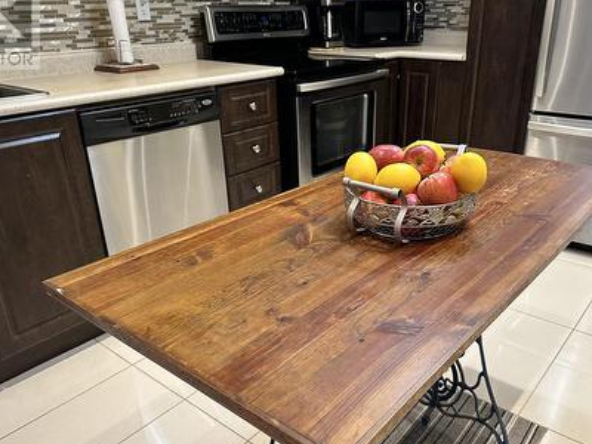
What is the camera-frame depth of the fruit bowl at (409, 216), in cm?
101.3
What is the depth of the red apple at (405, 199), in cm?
101.0
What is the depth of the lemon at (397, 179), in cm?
102.6
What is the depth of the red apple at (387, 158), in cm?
111.2
